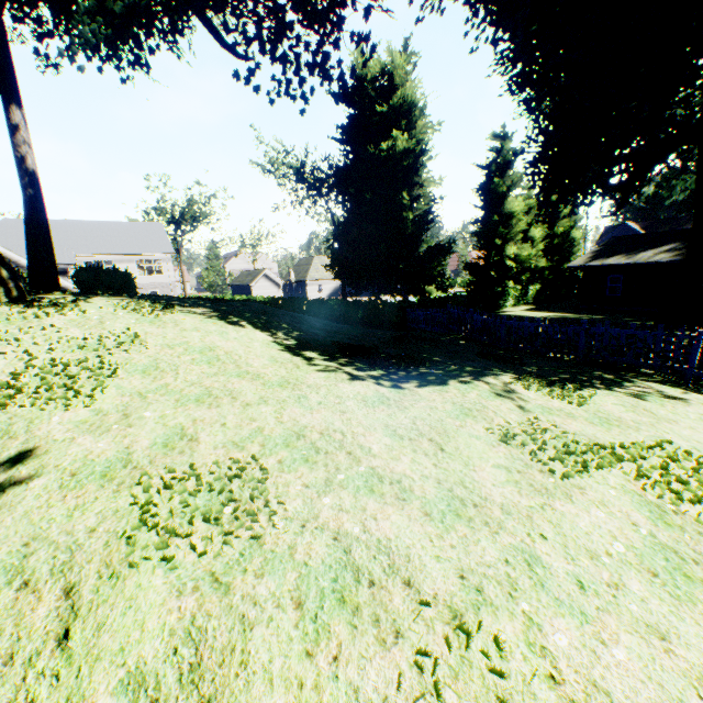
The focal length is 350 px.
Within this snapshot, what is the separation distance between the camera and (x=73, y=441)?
4.43 meters

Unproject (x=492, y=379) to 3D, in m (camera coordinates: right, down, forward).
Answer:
(3.09, 0.61, 7.68)

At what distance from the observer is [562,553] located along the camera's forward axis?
3137 millimetres

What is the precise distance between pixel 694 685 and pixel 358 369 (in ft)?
20.5

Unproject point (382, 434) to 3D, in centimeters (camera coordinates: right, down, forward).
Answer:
(45, 118, 500)

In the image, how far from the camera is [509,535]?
3293 mm

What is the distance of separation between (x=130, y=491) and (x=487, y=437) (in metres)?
4.49

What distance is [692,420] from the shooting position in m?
6.45

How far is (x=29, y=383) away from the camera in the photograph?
5.46 meters

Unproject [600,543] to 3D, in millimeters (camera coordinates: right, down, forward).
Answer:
(2335, 1799, 3299)

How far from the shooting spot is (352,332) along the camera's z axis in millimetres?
13023

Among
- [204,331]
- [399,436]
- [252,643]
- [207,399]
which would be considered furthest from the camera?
[204,331]

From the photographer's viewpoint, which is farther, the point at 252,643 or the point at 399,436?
the point at 399,436

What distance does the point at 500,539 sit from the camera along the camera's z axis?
3236 mm

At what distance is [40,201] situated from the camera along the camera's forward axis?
40.0 feet

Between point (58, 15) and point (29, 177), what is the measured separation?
5.22 meters

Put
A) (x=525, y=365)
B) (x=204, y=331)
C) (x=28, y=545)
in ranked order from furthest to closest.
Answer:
(x=525, y=365)
(x=204, y=331)
(x=28, y=545)

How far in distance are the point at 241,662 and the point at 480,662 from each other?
61.9 inches

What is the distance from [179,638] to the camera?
2.30 m

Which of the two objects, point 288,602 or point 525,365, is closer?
point 288,602

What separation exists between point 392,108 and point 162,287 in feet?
109

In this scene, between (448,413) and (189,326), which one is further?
(189,326)

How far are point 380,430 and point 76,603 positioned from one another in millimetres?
3603
